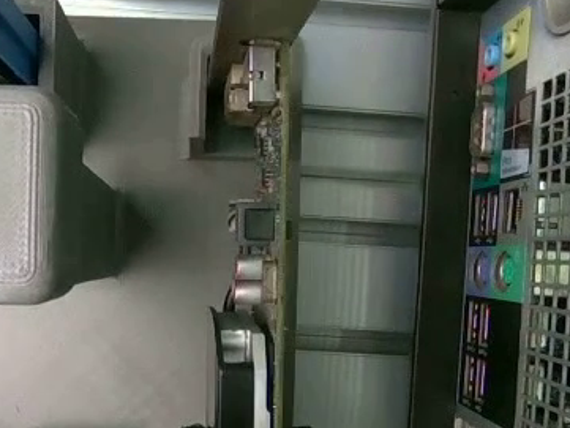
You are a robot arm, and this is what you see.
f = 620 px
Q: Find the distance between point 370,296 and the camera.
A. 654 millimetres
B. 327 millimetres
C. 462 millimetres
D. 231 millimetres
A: D. 231 millimetres
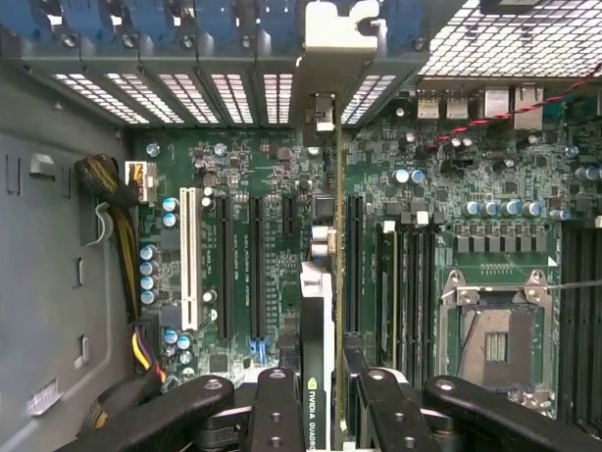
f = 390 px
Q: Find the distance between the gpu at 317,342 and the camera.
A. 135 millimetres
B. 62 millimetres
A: A. 135 millimetres
